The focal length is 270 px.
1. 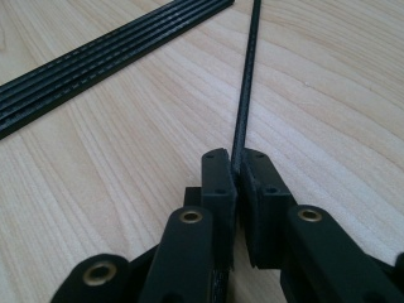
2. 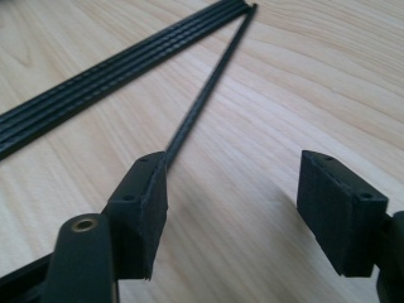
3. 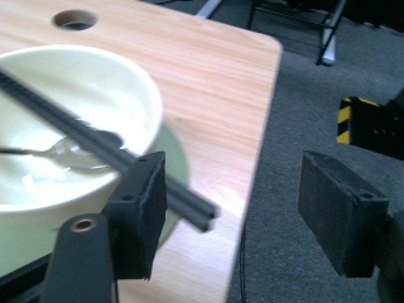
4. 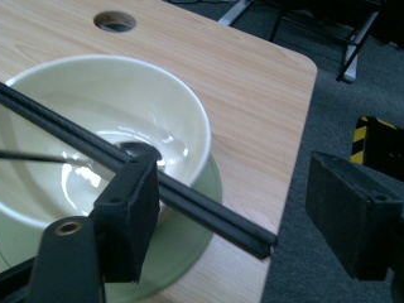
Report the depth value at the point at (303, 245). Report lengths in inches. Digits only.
35.6

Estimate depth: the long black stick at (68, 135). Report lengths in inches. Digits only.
5.1

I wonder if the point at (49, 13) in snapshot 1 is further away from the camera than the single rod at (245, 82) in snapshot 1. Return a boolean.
True

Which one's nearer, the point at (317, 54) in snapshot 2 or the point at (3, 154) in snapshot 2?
point at (3, 154) in snapshot 2

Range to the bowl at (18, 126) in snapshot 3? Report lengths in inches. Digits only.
7.5

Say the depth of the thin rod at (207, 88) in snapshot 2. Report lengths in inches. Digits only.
5.6

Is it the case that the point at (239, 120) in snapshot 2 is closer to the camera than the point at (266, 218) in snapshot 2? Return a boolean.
False

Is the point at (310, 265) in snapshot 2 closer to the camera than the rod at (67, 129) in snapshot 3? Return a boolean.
True

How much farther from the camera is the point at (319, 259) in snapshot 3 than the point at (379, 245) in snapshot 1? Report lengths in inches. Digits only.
30.1

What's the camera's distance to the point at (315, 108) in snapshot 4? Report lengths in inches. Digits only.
52.6

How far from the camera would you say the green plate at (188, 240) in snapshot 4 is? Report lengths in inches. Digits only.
7.4

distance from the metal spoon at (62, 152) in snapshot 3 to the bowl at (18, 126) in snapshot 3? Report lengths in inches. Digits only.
1.4

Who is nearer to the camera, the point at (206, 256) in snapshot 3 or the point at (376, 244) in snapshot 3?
point at (376, 244) in snapshot 3

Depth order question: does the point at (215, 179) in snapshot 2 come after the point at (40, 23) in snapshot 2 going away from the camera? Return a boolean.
False

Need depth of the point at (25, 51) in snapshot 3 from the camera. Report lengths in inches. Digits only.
7.0

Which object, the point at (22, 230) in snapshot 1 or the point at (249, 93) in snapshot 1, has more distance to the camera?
point at (249, 93) in snapshot 1

